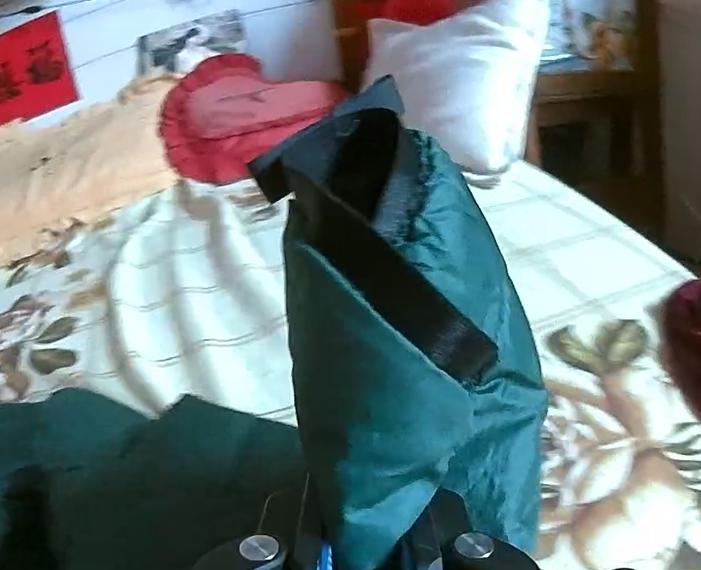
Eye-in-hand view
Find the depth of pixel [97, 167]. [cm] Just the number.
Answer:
85.7
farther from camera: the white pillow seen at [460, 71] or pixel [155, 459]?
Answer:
white pillow seen at [460, 71]
